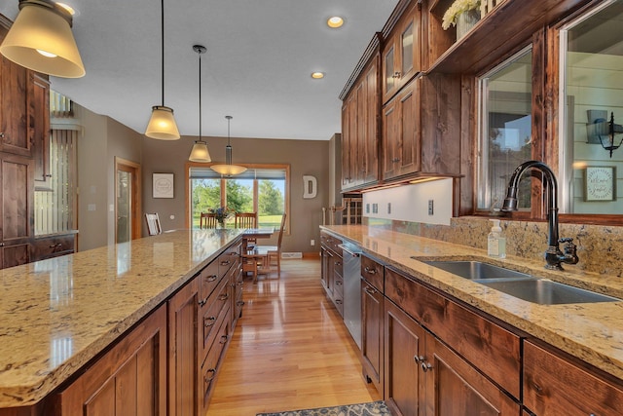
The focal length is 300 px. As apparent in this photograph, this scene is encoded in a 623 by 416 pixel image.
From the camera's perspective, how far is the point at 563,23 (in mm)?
1409

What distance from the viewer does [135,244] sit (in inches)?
82.0

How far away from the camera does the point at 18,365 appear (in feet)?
1.63

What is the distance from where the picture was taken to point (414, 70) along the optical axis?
82.0 inches

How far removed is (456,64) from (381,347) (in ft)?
5.92

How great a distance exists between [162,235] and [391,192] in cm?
234

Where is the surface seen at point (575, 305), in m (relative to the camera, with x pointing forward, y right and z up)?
(0.85, 0.75, -0.28)

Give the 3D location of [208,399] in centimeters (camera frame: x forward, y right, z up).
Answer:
(165, -57, -107)

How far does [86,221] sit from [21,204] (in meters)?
2.74

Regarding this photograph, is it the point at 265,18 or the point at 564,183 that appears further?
the point at 265,18

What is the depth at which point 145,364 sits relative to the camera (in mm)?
851

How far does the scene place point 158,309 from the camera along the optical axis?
929mm

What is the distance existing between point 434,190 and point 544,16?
1233mm

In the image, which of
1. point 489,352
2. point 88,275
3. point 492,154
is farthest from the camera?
point 492,154

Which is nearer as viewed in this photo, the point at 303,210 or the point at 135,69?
the point at 135,69

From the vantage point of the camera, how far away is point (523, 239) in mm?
1504

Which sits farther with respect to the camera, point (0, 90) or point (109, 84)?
point (109, 84)

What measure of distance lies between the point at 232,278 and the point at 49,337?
6.29 ft

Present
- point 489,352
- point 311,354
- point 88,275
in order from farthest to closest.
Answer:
point 311,354 > point 88,275 > point 489,352

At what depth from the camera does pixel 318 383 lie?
6.49ft

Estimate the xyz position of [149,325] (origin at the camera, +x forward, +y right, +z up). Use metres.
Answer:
(0.86, -0.47, -0.34)

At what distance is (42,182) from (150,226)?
1208mm

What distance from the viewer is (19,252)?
108 inches
